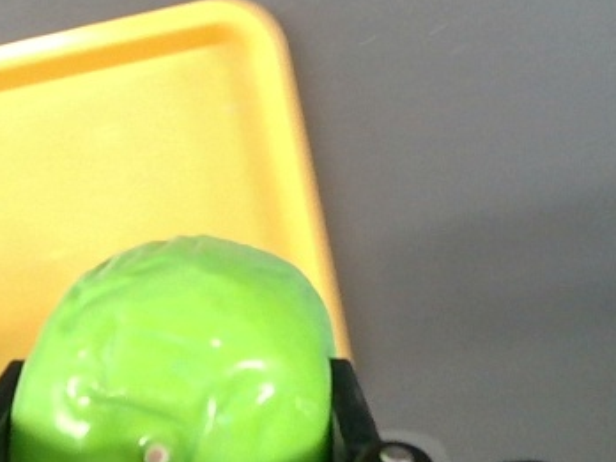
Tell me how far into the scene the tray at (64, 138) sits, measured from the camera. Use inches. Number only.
15.9
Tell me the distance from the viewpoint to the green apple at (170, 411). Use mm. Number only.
120
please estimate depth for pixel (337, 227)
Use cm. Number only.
43.0
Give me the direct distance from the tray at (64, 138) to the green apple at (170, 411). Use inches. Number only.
12.7
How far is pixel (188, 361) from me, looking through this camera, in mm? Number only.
124
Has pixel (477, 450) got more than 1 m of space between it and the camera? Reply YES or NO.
NO
